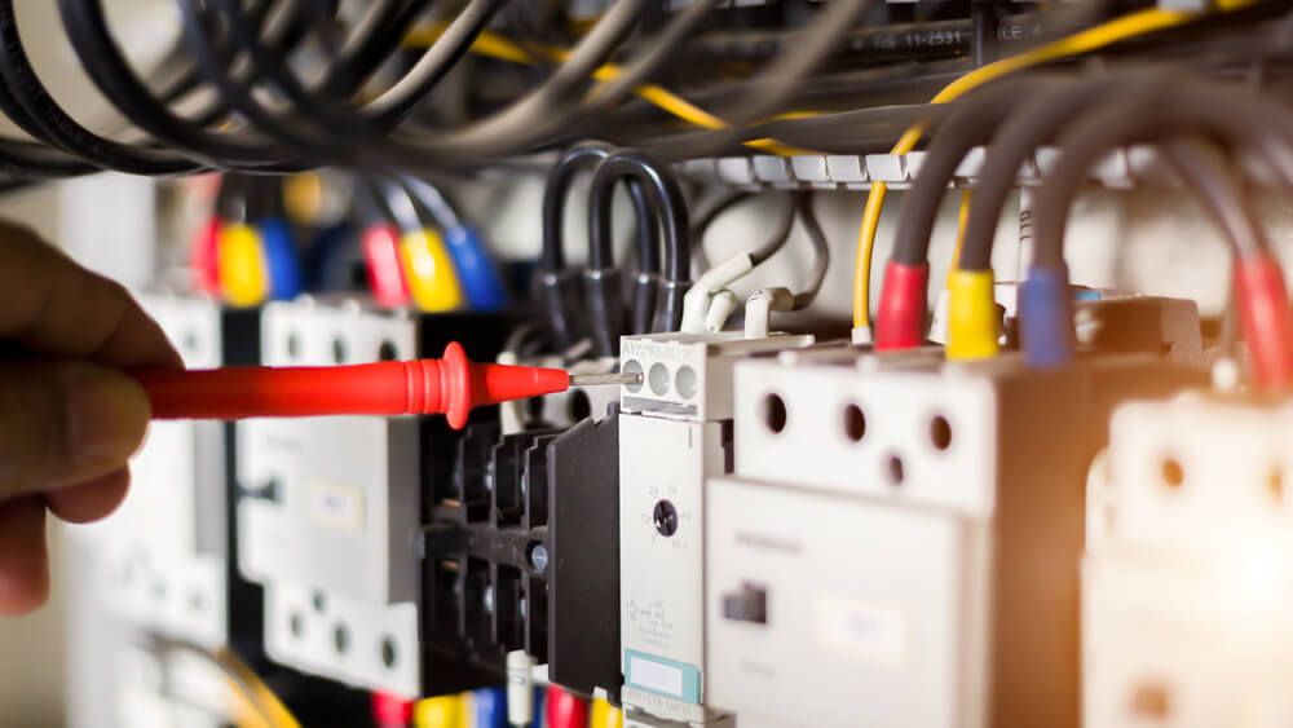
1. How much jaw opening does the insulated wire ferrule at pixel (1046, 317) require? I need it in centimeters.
1.0 cm
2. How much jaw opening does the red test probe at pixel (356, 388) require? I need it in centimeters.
1.0 cm
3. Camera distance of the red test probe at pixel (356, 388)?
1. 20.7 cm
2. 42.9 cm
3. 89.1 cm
2
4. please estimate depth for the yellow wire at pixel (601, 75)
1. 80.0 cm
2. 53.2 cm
2
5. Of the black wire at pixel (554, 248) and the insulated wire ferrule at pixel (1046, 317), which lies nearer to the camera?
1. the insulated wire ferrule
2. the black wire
1
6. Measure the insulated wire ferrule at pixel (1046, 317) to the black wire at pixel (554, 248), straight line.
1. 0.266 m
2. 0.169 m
2
